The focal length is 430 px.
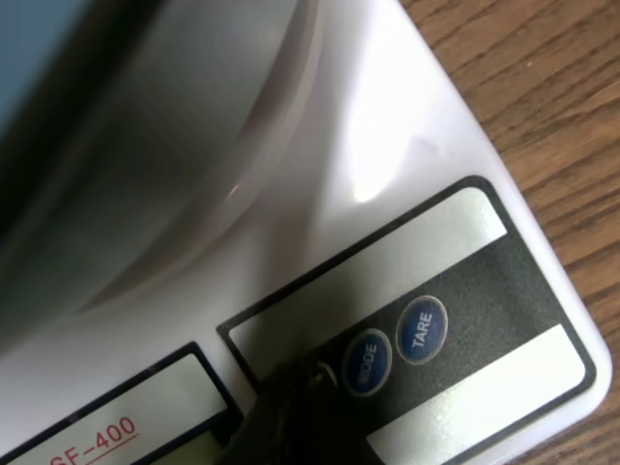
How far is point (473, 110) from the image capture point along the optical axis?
115mm

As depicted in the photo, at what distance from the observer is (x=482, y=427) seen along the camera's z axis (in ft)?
0.32

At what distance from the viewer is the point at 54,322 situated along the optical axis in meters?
0.10

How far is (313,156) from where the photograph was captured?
9.5 cm

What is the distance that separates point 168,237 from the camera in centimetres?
9.6

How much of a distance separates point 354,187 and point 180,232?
4.0 cm

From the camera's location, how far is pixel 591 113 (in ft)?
0.37

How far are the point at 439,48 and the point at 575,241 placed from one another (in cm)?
6.3

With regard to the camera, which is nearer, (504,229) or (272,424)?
(272,424)

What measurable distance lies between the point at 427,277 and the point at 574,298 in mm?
33

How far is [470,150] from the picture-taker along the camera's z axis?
94 millimetres

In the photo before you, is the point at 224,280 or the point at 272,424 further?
the point at 224,280

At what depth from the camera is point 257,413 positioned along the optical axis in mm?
69

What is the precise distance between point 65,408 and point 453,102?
11.2cm

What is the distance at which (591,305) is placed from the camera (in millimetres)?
111

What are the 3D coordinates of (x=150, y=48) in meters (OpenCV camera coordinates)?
(-0.033, -0.038, 0.087)

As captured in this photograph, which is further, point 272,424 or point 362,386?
point 362,386

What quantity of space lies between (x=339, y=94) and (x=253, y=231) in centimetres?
3.6

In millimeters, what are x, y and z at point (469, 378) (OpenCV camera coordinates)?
(36, 33, 96)

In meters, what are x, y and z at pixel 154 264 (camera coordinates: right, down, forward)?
(-0.035, 0.007, 0.096)
